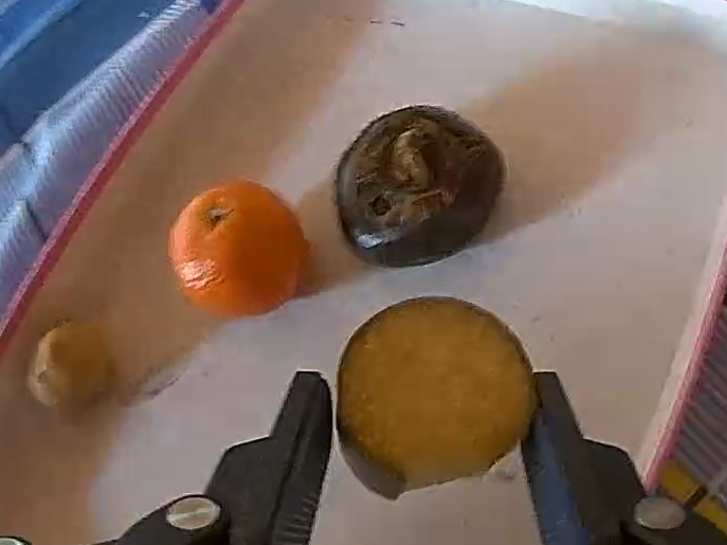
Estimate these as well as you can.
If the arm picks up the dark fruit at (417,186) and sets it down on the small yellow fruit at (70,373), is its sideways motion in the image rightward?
no
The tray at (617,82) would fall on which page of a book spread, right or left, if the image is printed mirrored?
left
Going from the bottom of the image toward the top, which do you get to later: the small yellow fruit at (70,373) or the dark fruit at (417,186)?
the dark fruit
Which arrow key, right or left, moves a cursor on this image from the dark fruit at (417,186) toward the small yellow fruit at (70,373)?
left
